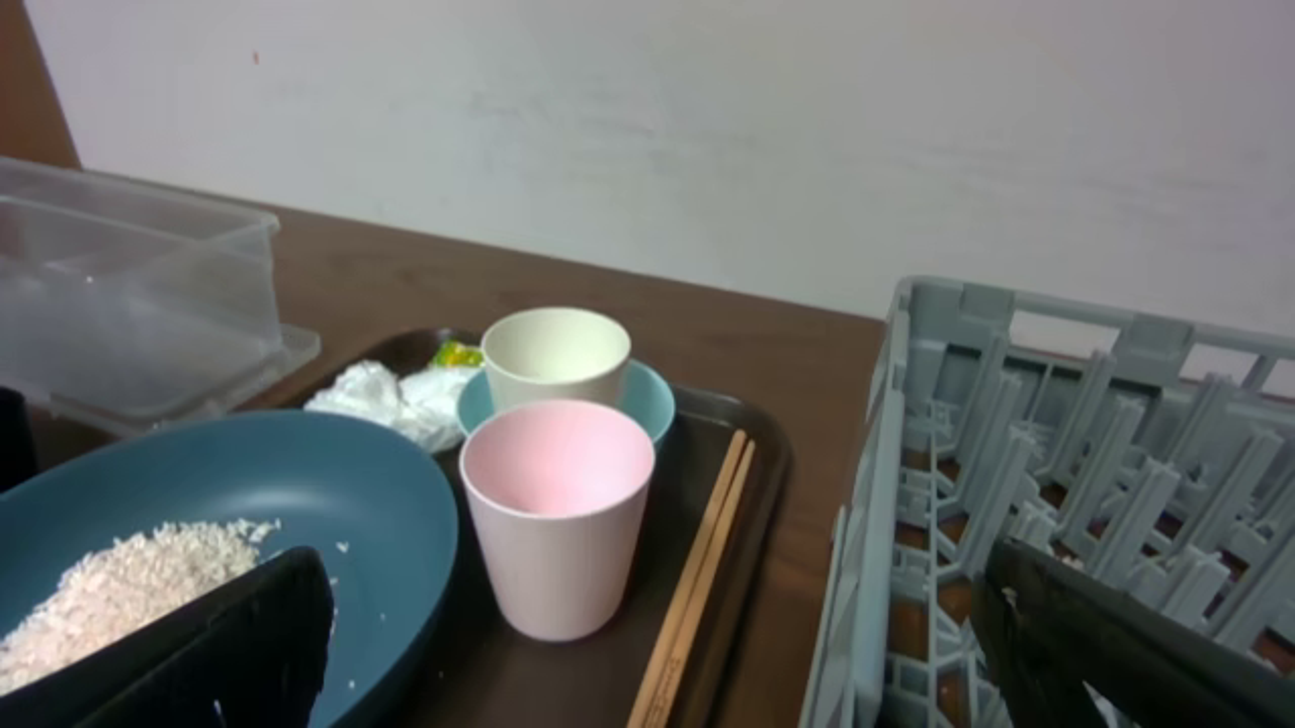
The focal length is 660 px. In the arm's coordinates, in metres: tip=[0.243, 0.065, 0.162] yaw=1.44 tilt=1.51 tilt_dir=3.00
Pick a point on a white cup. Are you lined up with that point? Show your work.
White cup: pixel (555, 350)
Where the gripper would land if it went straight down: below the image
Offset right in the image ≈ -0.044 m
Offset up in the image ≈ 0.251 m
Image right, in the arm's axes = (cos(yaw), sin(yaw)) = (cos(1.44), sin(1.44)) = (0.130, 0.991)
Image up, in the arm's axes = (-sin(yaw), cos(yaw)) = (-0.991, 0.130)
Move = offset right × image right + offset up × image up = -0.044 × (0.130, 0.991) + 0.251 × (-0.991, 0.130) = (-0.254, -0.011) m
Goal = tip + move = (0.243, 0.065) + (-0.254, -0.011) = (-0.011, 0.054) m
Distance to move = √((-0.254)² + (-0.011)²) = 0.254 m
Lined up (within 0.02 m)? 0.254 ≥ 0.02, so no
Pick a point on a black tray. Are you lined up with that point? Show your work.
Black tray: pixel (496, 678)
Where the gripper would land if it went straight down: below the image
Offset right in the image ≈ -0.054 m
Offset up in the image ≈ 0.108 m
Image right, in the arm's axes = (cos(yaw), sin(yaw)) = (cos(1.44), sin(1.44)) = (0.130, 0.991)
Image up, in the arm's axes = (-sin(yaw), cos(yaw)) = (-0.991, 0.130)
Move = offset right × image right + offset up × image up = -0.054 × (0.130, 0.991) + 0.108 × (-0.991, 0.130) = (-0.114, -0.039) m
Goal = tip + move = (0.243, 0.065) + (-0.114, -0.039) = (0.129, 0.026) m
Distance to move = √((-0.114)² + (-0.039)²) = 0.120 m
Lined up (within 0.02 m)? 0.120 ≥ 0.02, so no
